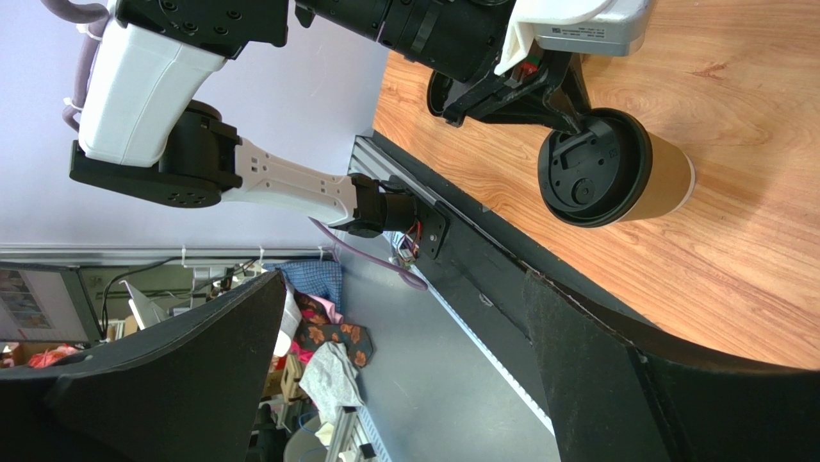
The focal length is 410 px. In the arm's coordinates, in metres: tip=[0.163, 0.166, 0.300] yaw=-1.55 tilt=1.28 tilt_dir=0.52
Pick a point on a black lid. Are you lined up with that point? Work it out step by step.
Black lid: pixel (593, 162)
Going straight down, the gripper lands at: (743, 274)
Offset right in the picture ≈ -0.044 m
Offset up in the picture ≈ 0.080 m
Picture right, in the arm's axes = (cos(yaw), sin(yaw)) = (cos(-1.55), sin(-1.55)) = (0.021, -1.000)
Picture up, in the arm's axes = (-sin(yaw), cos(yaw)) = (1.000, 0.021)
Move = offset right · picture right + offset up · picture up = -0.044 · (0.021, -1.000) + 0.080 · (1.000, 0.021) = (0.079, 0.046) m
New position = tip + move = (0.163, 0.166) + (0.079, 0.046) = (0.242, 0.212) m
Length of the move = √(0.079² + 0.046²) = 0.091 m
Lined up (within 0.02 m)? 0.091 ≥ 0.02, so no
